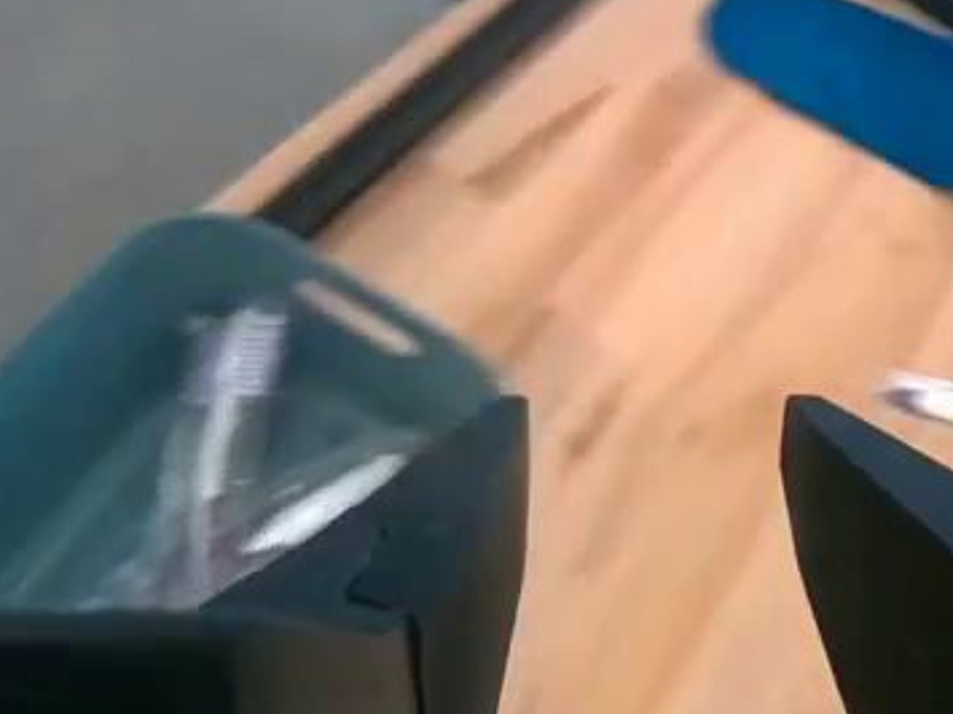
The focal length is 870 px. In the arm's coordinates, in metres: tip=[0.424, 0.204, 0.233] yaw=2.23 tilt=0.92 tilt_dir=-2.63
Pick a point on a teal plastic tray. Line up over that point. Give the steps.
Teal plastic tray: at (4, 514)
Going straight down, the gripper lands at: (496, 672)
Error right in the picture ≈ -0.161 m
Error up in the picture ≈ 0.037 m
Picture right, in the arm's axes = (cos(yaw), sin(yaw)) = (cos(2.23), sin(2.23)) = (-0.612, 0.790)
Picture up, in the arm's axes = (-sin(yaw), cos(yaw)) = (-0.790, -0.612)
Move = error right · picture right + error up · picture up = -0.161 · (-0.612, 0.790) + 0.037 · (-0.790, -0.612) = (0.069, -0.150) m
Target = tip + move = (0.424, 0.204) + (0.069, -0.150) = (0.493, 0.054) m
Distance to move = √(0.069² + (-0.150)²) = 0.165 m
Lined up to begin with (within 0.02 m)? 0.165 ≥ 0.02, so no
